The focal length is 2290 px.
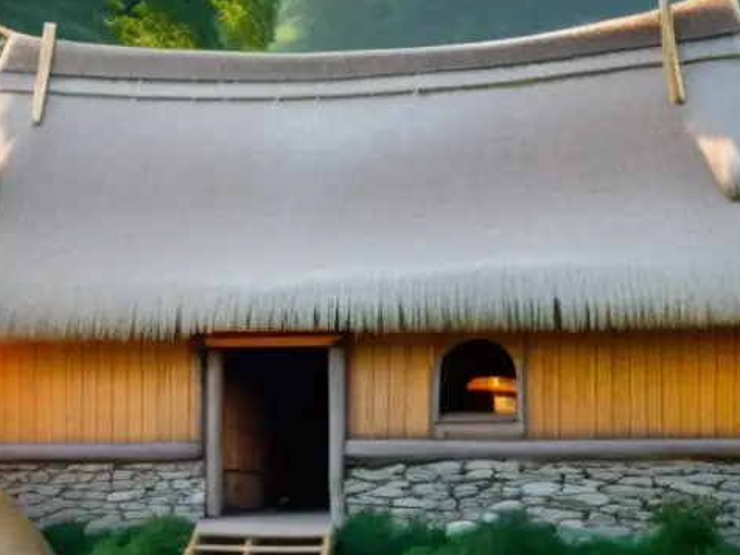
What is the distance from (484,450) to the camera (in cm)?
2082

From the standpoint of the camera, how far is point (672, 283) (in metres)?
20.1

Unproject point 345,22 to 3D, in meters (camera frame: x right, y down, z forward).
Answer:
(-0.77, -7.97, 72.32)

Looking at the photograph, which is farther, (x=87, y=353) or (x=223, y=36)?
(x=223, y=36)

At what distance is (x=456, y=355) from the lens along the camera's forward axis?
2515cm

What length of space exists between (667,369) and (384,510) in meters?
2.87

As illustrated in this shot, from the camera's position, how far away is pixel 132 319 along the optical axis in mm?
20732

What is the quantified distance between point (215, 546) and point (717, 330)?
4.94 metres

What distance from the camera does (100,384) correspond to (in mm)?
21663

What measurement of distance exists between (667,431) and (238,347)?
4151 mm

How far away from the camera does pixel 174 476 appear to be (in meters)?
21.4

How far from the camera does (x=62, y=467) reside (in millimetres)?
21618

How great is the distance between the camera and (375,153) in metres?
22.6

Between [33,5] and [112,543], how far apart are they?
21389mm

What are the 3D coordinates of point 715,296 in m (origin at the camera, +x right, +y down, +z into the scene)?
(2.99, 0.17, 20.06)

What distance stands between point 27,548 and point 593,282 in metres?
5.51

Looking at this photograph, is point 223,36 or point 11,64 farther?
point 223,36

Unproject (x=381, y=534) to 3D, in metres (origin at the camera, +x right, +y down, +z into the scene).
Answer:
(0.11, 2.29, 20.42)

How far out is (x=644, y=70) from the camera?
75.2 ft

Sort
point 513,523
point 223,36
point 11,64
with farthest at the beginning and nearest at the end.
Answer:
point 223,36 > point 11,64 > point 513,523

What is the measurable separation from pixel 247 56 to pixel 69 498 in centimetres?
523

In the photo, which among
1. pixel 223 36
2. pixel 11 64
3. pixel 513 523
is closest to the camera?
pixel 513 523
